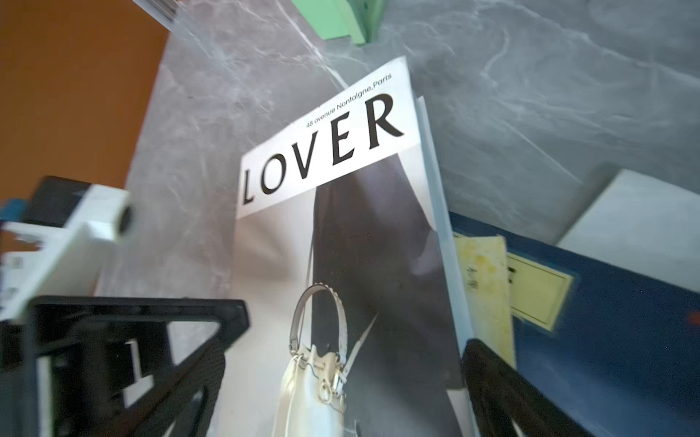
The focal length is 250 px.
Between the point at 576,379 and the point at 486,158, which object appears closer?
the point at 576,379

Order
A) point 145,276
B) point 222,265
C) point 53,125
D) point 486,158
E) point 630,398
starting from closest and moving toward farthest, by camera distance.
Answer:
1. point 630,398
2. point 486,158
3. point 222,265
4. point 145,276
5. point 53,125

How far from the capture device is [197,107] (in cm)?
38.5

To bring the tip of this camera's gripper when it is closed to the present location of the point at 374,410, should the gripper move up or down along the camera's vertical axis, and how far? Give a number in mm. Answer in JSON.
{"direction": "down", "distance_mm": 36}

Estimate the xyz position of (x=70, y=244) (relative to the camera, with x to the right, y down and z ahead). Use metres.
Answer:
(-0.152, 0.017, 0.138)

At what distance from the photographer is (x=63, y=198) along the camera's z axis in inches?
5.72

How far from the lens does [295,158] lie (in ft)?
0.63

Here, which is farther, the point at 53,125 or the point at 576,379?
the point at 53,125

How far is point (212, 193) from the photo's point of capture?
0.32 metres

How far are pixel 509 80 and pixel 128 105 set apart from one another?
63.8 cm

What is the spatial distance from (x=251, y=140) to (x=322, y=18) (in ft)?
0.49

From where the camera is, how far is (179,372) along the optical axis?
75mm

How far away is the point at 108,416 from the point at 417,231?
14.9 cm

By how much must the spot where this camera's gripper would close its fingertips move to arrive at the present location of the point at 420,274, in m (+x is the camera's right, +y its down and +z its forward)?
(0.038, -0.023, 0.022)

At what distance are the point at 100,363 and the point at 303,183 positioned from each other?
13.2 centimetres

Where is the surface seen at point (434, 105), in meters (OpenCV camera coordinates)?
(0.080, -0.086, 0.211)

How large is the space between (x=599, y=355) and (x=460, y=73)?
0.648 feet

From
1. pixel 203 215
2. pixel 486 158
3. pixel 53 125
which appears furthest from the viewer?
pixel 53 125

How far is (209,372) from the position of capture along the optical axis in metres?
0.09

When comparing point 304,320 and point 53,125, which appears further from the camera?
point 53,125

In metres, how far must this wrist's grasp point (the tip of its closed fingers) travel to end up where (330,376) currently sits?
0.05

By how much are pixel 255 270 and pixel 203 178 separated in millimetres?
213

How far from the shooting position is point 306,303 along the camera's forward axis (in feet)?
0.50

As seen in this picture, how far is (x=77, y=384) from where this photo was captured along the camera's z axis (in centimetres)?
9.3

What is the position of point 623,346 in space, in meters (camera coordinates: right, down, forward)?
(0.133, 0.059, 0.115)

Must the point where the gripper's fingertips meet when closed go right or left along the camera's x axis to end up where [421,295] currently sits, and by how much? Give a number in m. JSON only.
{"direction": "right", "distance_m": 0.038}

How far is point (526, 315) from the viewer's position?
0.14m
